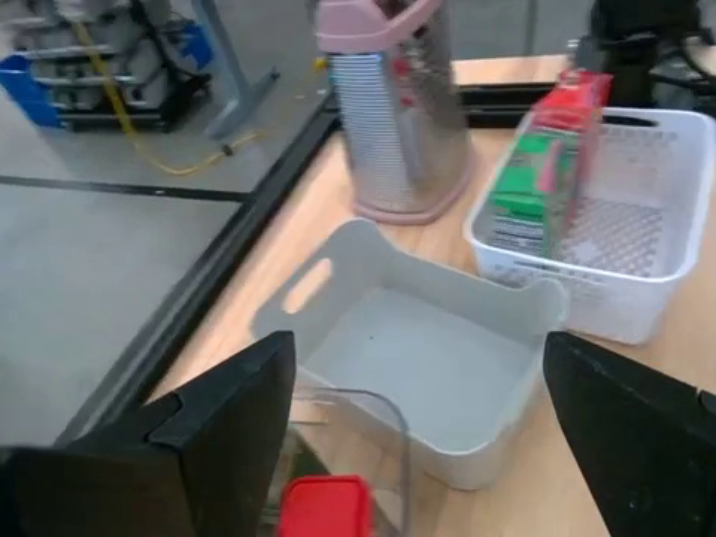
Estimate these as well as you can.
[INFO] 3D dist pixel (436, 166) to the red box at (321, 504): 35 centimetres
[INFO] farther-by pixel (336, 325) vs the red box at (321, 504): 19 centimetres
[INFO] pixel (261, 334) z distance from camera: 36 centimetres
